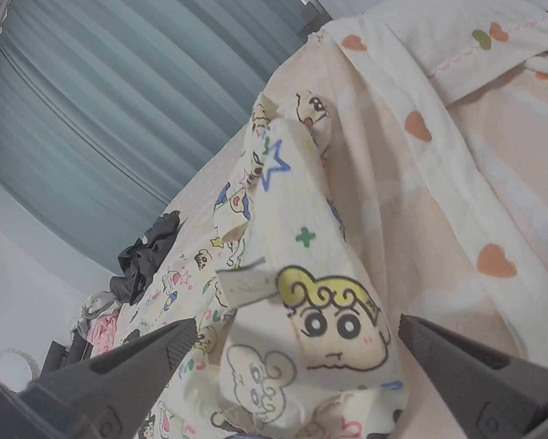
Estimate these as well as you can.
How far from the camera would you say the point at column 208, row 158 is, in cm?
153.4
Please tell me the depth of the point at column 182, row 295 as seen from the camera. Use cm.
32.7
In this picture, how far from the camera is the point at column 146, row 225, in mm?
1939
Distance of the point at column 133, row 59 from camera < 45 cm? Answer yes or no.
No
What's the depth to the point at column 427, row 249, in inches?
3.8
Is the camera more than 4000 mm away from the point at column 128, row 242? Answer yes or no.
No
